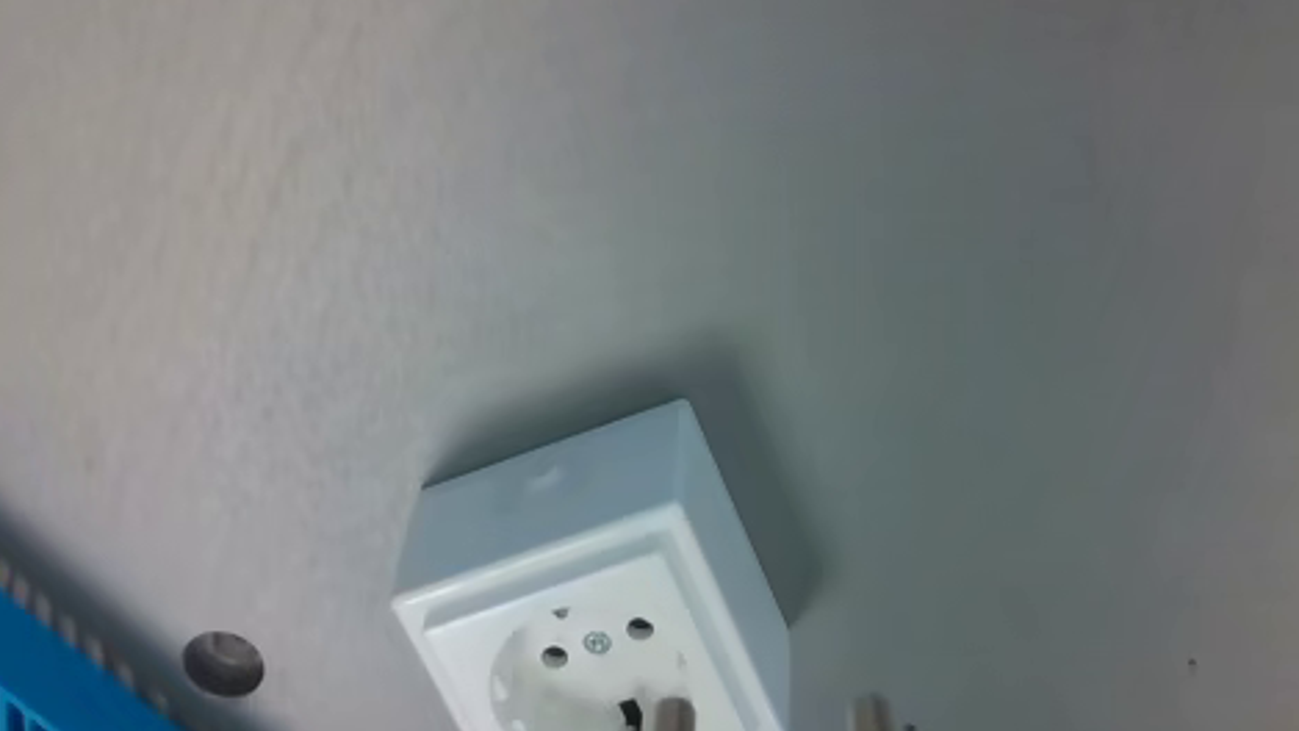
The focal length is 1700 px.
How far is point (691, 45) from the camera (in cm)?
31.7
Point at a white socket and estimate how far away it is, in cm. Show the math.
Pixel: (583, 585)
Opposite edges: (432, 676), (756, 564)
Apparent span = sqrt((756 - 432)^2 + (676 - 564)^2) = 343 px
Real span ≈ 7.0 cm
Depth = focal length * real span / apparent span = 1700 * 7.0 / 343 = 34.7 cm
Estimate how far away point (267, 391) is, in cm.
35.1
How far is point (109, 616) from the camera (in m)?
0.38
